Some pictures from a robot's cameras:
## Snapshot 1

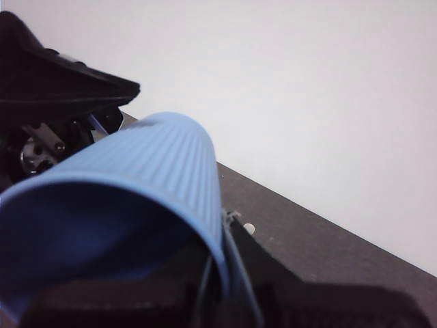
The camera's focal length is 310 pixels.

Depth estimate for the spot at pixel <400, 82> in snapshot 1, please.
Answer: 66.1 cm
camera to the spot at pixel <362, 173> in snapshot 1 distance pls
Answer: 75.9 cm
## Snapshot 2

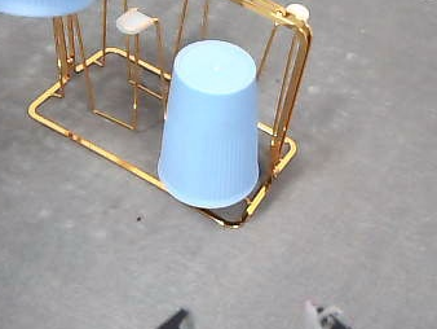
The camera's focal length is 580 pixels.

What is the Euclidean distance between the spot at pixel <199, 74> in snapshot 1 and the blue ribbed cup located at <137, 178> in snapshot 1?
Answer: 79.5 cm
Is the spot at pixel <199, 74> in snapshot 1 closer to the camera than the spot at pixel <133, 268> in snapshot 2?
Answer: No
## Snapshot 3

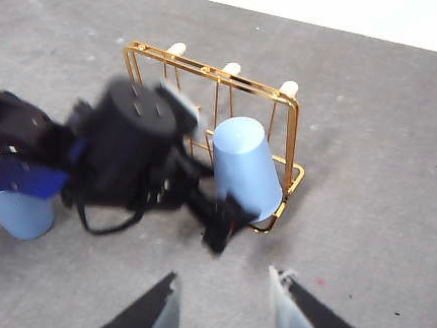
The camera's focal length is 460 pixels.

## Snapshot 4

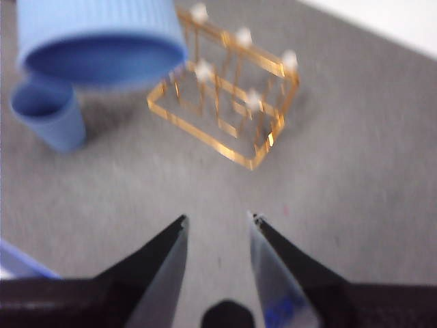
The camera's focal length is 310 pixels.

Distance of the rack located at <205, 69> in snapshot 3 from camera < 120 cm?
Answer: Yes
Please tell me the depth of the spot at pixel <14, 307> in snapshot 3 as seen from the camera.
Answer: 51.6 cm
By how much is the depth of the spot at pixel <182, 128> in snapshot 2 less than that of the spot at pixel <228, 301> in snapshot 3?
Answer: 10.3 cm
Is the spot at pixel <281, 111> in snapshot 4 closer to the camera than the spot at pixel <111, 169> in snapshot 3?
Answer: No
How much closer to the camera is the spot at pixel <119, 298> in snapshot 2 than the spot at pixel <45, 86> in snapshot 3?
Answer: 34.2 cm
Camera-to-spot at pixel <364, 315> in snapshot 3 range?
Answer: 49.1 cm
